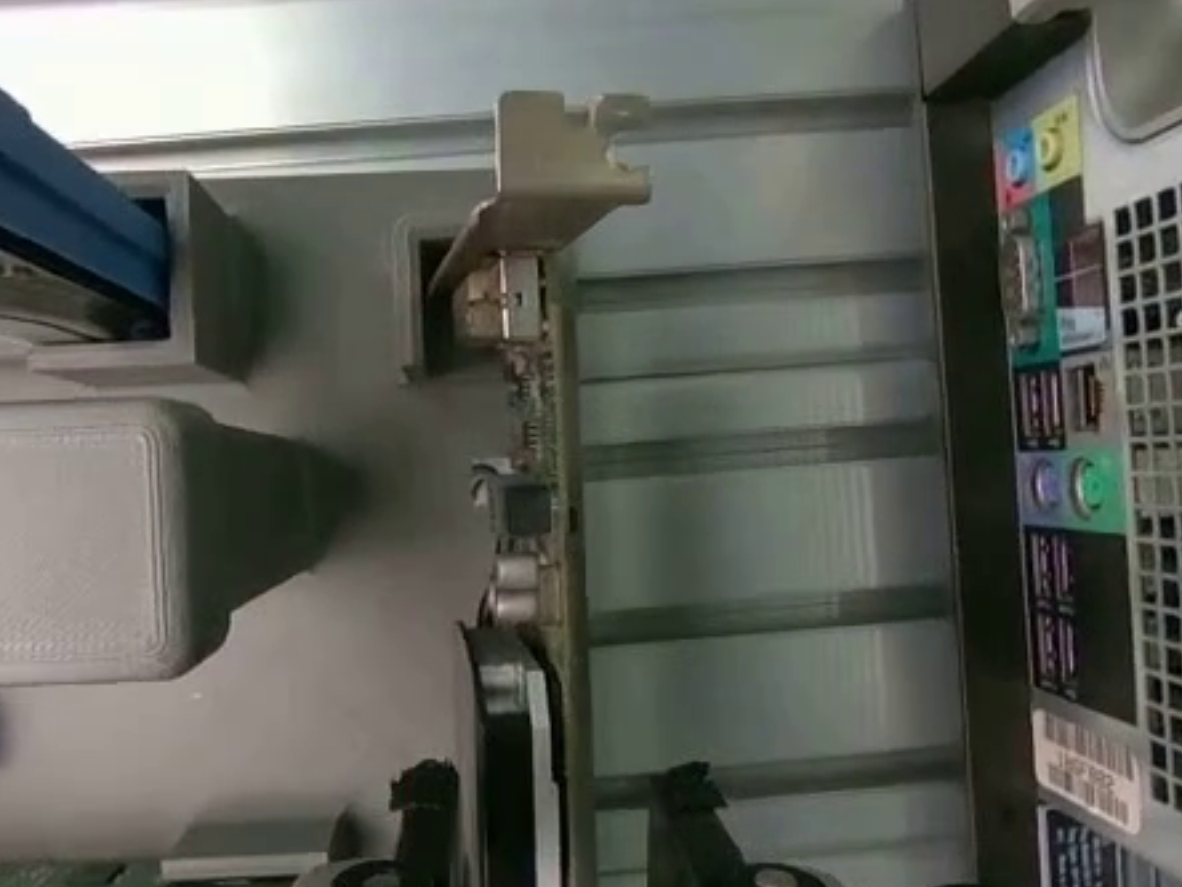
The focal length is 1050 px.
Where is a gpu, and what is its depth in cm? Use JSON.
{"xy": [539, 496], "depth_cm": 16.9}
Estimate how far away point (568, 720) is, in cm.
17.0
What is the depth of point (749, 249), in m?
0.249
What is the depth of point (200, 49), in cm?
24.8
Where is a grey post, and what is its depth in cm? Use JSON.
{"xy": [75, 536], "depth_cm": 10.1}
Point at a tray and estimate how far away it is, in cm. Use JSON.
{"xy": [315, 709], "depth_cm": 24.5}
